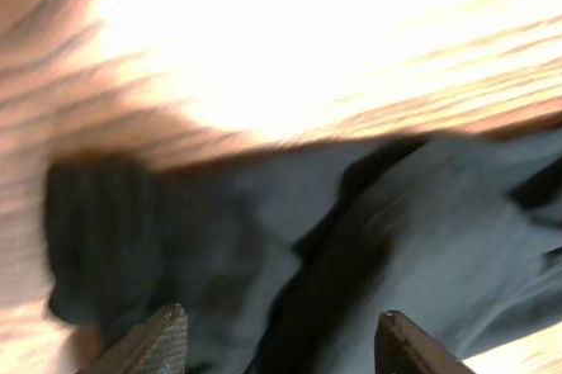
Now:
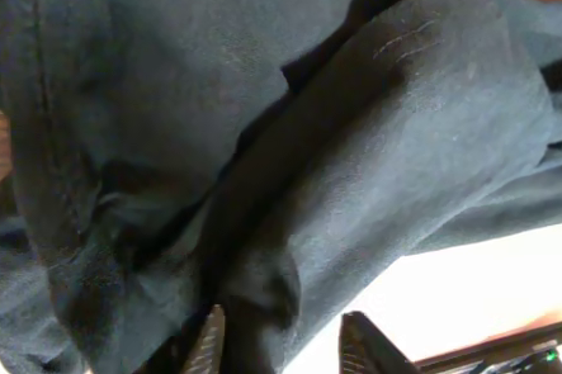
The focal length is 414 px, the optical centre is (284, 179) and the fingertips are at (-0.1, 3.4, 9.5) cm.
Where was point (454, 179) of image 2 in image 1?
[460, 309]
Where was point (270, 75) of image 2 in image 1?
[286, 255]
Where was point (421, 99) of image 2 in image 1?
[407, 263]
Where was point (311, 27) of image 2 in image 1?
[311, 210]
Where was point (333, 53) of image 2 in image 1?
[333, 227]
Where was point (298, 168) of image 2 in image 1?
[312, 340]
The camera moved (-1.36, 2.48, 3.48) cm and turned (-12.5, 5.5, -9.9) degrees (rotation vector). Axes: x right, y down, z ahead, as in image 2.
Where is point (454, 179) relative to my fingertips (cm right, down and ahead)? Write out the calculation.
In image 1: (460, 309)
Lens distortion: small
Without the rotation = (460, 309) rotated by (12.5, -5.5, 9.9) degrees = (392, 235)
Shift in x = 392 - 454 = -62 px
Pixels from centre = 392 - 284 = 108 px
Depth = (focal length · move right - pixels from centre · move ahead) / shift = (414 · (-1.36) - 108 · 3.48) / (-62) = (-563.04 - 375.84) / (-62) = -938.88 / (-62) = 15.1 cm
Right of the camera = (x - centre x) · depth / focal length = (454 - 284) · 15.1 / 414 = 6.2 cm
Down from the camera = (y - centre y) · depth / focal length = (179 - 179) · 15.1 / 414 = 0.0 cm
From the fingertips = (right, down, depth) - fingertips = (6.2, 0.0, 15.1) - (-0.1, 3.4, 9.5) = (6.3, -3.4, 5.6) cm
Between the fingers? no
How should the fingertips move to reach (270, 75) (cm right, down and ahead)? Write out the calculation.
In image 1: (286, 255)
Lens distortion: small
Without the rotation = (286, 255) rotated by (12.5, -5.5, 9.9) degrees = (241, 160)
Shift in y = 160 - 75 = 85 px
Pixels from centre = 160 - 179 = -19 px
Depth = (focal length · move down - pixels from centre · move ahead) / shift = (414 · 2.48 - (-19) · 3.48) / 85 = (1026.72 - (-66.12)) / 85 = 1092.84 / 85 = 12.9 cm
Right of the camera = (x - centre x) · depth / focal length = (270 - 284) · 12.9 / 414 = -0.4 cm
Down from the camera = (y - centre y) · depth / focal length = (75 - 179) · 12.9 / 414 = -3.2 cm
From the fingertips = (right, down, depth) - fingertips = (-0.4, -3.2, 12.9) - (-0.1, 3.4, 9.5) = (-0.3, -6.6, 3.4) cm
Between the fingers? no
